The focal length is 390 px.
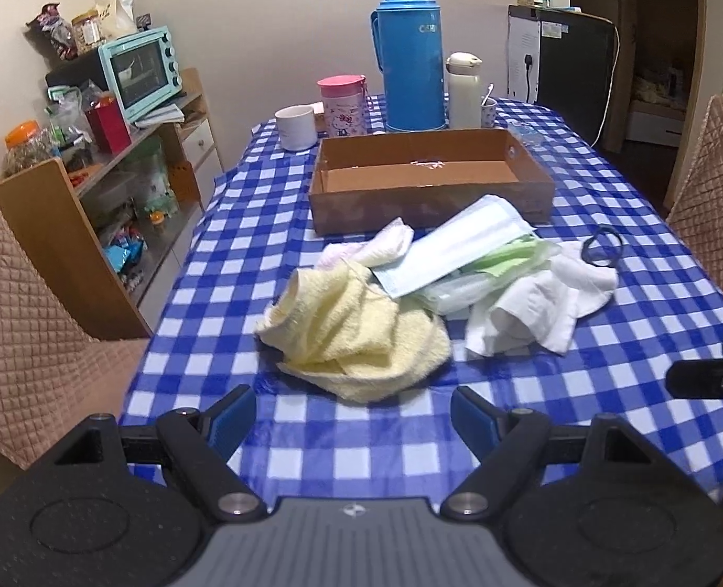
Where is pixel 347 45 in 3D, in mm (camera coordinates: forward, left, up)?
(1236, 46, 917)

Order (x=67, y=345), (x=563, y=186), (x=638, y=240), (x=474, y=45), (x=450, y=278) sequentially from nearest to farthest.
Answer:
(x=450, y=278), (x=638, y=240), (x=563, y=186), (x=67, y=345), (x=474, y=45)

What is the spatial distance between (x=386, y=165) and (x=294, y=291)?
0.413 m

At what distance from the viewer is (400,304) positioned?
37.9cm

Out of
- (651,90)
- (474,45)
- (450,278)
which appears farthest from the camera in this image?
(651,90)

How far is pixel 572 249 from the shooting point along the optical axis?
1.439ft

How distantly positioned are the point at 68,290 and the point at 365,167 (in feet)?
2.662

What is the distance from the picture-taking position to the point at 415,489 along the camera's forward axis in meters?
0.274

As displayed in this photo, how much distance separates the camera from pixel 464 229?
40.3 centimetres

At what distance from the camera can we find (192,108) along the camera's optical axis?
1318mm

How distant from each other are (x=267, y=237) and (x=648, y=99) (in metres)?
3.489

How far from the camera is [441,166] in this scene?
65.5 cm

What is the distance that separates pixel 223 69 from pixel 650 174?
277.0cm

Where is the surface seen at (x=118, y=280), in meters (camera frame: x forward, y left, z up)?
(0.849, 0.612, 0.035)

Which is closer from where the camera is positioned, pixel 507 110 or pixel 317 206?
pixel 317 206

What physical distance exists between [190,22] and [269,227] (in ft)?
3.949

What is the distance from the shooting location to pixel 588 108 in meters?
1.042

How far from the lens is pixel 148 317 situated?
3.259 ft

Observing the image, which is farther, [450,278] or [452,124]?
[452,124]

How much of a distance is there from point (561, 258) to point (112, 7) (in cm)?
143.2

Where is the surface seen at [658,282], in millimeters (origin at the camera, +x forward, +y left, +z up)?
(407, -393, 15)

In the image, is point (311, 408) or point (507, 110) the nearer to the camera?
point (311, 408)

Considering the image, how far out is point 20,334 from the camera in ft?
2.128
